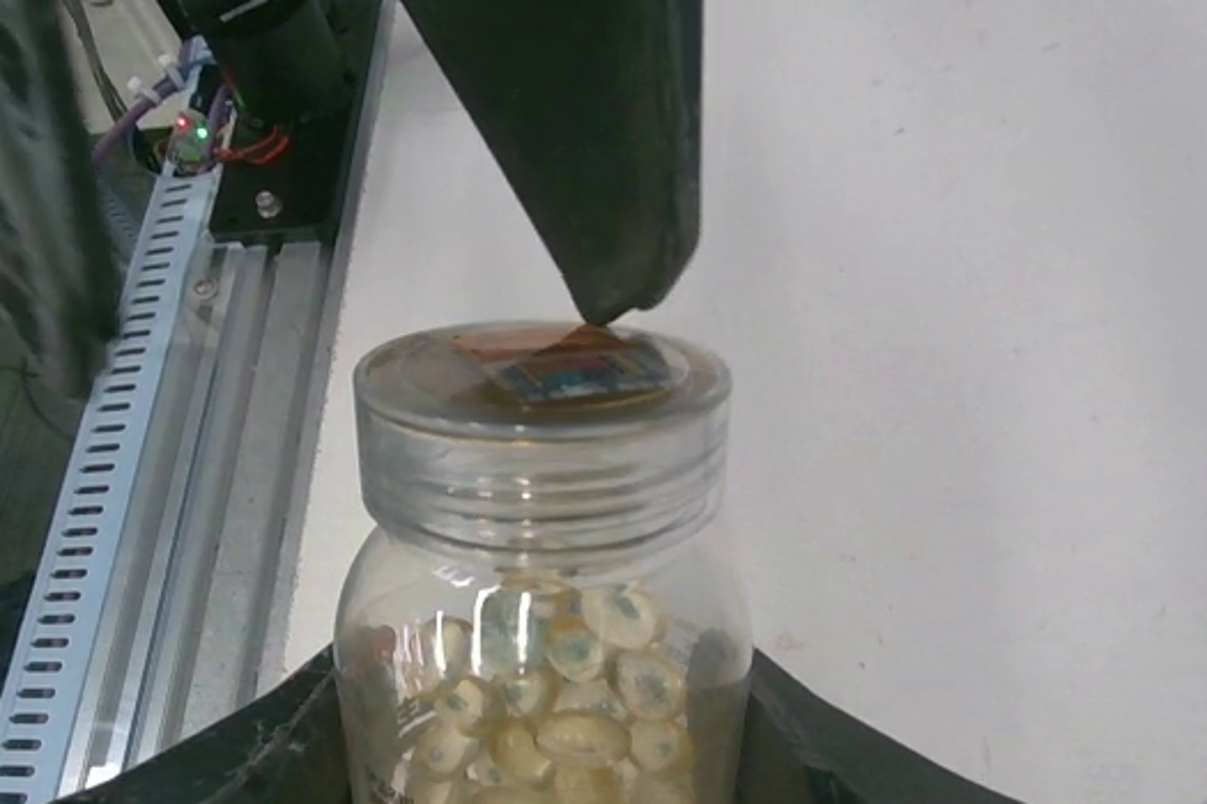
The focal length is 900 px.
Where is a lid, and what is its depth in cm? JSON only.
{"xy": [509, 435], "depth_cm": 8.0}
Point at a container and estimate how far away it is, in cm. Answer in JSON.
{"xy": [543, 635], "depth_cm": 9.2}
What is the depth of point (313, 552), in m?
0.382
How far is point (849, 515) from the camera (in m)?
0.355
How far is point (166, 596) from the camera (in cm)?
38.8
